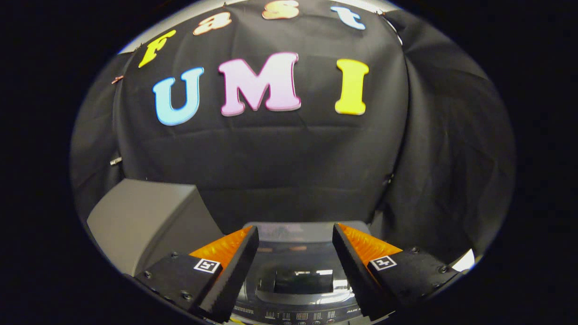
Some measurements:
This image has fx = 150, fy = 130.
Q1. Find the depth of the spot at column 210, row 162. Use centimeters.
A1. 71.0 cm

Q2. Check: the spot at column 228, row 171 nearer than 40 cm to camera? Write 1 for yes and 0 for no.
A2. 0

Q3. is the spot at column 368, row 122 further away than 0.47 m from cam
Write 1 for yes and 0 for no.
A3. 1

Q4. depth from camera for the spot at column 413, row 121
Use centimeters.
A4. 56.8 cm

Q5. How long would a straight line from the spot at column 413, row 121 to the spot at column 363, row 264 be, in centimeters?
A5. 82.8 cm

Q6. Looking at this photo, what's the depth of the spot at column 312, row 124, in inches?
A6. 25.7 in

